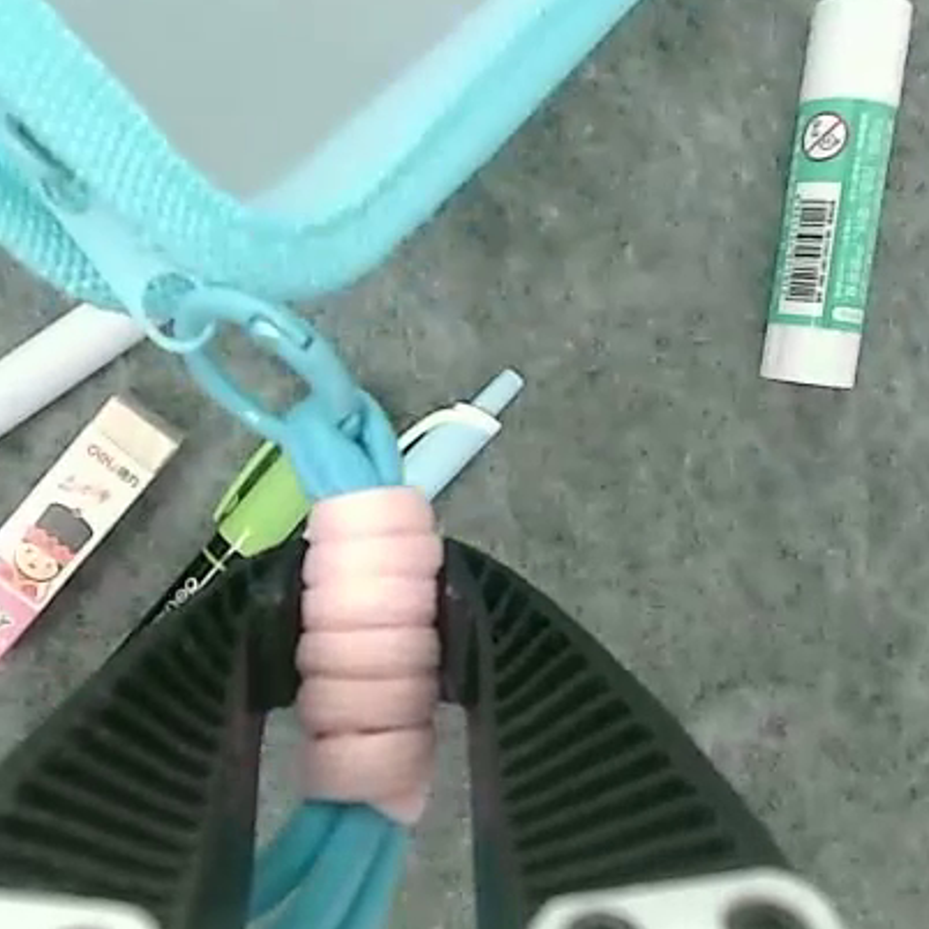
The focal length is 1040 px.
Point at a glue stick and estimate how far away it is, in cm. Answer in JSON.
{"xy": [837, 188], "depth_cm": 21.8}
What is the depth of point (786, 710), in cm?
24.6
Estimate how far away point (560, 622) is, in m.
0.11
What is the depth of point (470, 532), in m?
0.23
